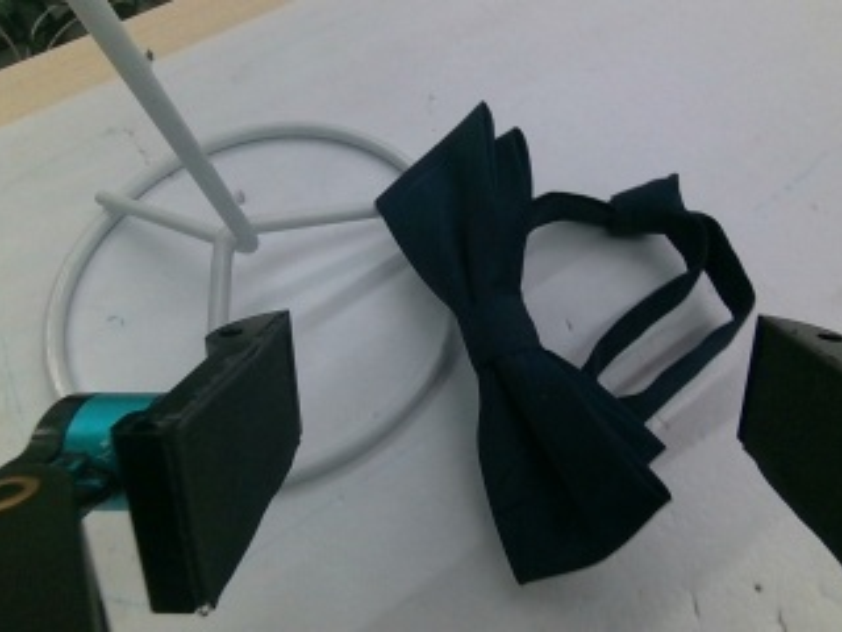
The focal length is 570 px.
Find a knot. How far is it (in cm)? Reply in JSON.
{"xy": [495, 322], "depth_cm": 14.8}
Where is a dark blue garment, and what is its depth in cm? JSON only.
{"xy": [569, 448], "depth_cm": 12.8}
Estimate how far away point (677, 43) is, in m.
0.237
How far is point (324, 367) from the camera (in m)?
0.178
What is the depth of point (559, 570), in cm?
13.2
